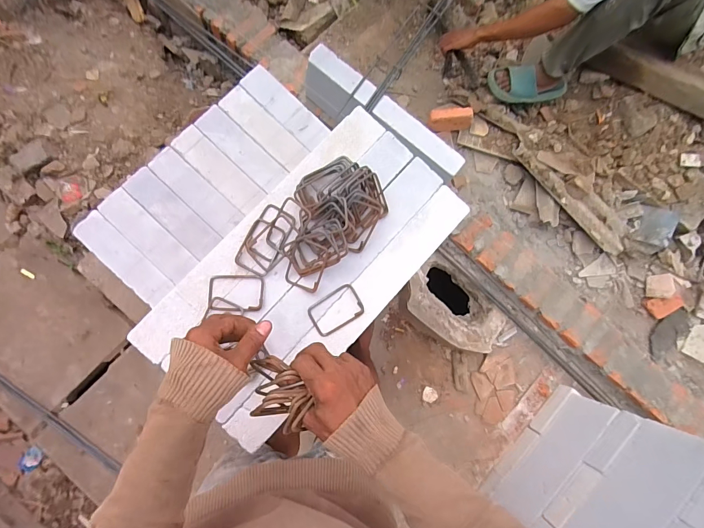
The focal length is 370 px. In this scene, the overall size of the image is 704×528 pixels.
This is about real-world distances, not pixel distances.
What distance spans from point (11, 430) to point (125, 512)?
148.6 cm

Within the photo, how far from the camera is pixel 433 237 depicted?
2.309 ft

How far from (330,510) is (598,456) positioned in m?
0.971

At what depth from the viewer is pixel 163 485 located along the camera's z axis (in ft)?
1.040

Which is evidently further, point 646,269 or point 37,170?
point 646,269

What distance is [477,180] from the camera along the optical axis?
140.7 cm

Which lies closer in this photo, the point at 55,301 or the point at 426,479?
the point at 426,479

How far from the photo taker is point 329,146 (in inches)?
26.94

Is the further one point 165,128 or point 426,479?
point 165,128

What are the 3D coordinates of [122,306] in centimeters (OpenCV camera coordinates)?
(-79.5, 14.6, 124.2)

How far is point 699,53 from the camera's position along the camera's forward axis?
4.327ft

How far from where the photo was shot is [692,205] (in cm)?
137.0

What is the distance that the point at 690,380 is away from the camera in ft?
4.652

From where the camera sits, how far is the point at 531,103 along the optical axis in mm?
1379

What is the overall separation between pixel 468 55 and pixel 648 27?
540 mm

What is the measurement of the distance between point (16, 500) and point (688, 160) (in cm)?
262.5

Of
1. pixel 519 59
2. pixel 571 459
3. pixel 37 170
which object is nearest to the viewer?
pixel 571 459

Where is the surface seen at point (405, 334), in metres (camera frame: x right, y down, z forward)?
(0.194, 0.257, 1.333)

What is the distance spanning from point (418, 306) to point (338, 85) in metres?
0.750

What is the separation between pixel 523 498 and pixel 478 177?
1081 mm

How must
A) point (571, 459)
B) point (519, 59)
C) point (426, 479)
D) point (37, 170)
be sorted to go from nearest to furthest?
point (426, 479)
point (571, 459)
point (37, 170)
point (519, 59)

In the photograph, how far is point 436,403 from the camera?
130.7cm

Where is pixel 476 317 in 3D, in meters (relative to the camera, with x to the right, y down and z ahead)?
(0.477, 0.205, 1.419)
